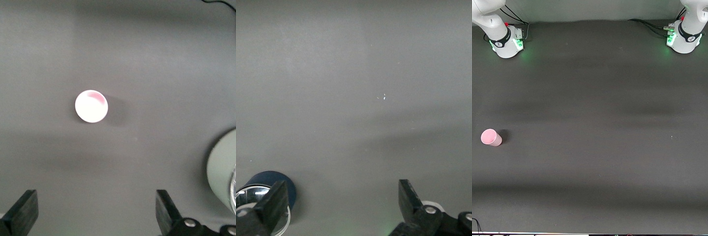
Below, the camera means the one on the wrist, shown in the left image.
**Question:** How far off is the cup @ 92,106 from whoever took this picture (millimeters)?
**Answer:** Somewhere near 546 mm.

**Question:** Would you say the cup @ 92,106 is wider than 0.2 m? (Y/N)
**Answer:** N

